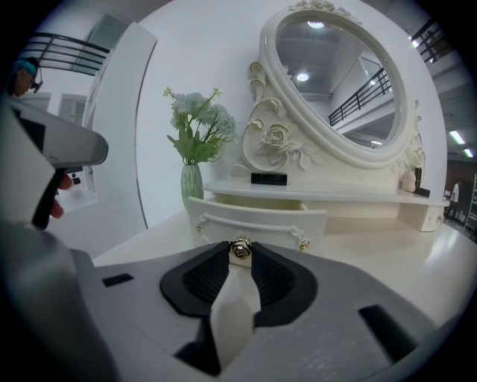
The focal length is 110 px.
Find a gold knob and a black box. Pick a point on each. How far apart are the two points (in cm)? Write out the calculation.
Gold knob: pixel (240, 247), depth ~ 10.1 cm
Black box: pixel (268, 178), depth ~ 18.9 cm
Difference across the image ~ 8.7 cm
Depth difference = 18.9 - 10.1 = 8.8 cm
Distance = sqrt(difference across the image**2 + depth difference**2) = sqrt(8.7**2 + 8.8**2) = 12.4 cm
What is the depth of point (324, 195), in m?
0.136
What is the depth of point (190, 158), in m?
0.243
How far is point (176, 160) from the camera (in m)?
0.404
